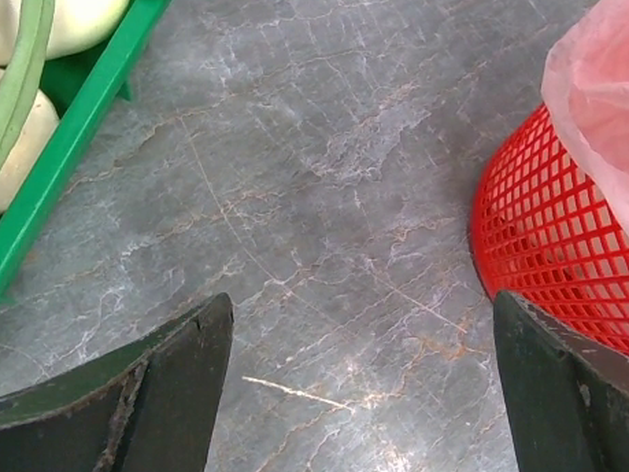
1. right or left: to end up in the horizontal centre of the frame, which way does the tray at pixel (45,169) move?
right
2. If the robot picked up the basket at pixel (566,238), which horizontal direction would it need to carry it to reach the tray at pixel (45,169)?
left
